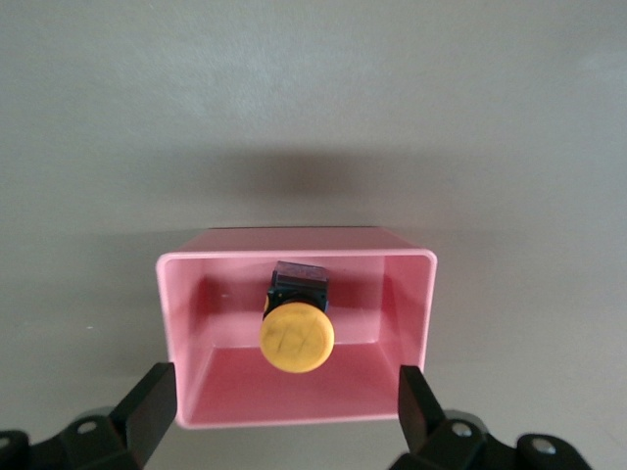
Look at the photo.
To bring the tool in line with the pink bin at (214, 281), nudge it left.
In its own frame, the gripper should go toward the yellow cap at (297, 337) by 2 millimetres right and 4 millimetres up.
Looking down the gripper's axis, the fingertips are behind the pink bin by 107 millimetres.
